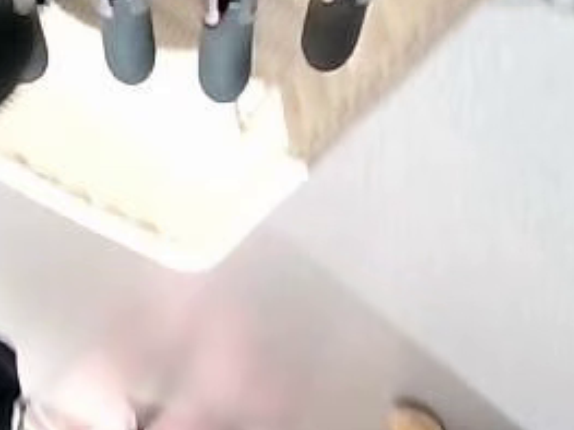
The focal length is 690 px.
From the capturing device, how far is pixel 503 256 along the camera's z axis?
3.169 ft

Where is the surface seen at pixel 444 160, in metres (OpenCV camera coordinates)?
(0.177, -0.062, 0.873)

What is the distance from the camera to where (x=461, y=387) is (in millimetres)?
1203

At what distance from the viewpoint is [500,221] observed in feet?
3.028

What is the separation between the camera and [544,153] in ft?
2.755

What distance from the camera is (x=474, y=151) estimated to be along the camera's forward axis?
856 mm

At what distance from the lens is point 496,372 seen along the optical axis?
3.774 ft

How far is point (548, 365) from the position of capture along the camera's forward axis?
1.108m

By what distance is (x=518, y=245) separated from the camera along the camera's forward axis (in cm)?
94.7

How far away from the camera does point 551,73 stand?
769 millimetres
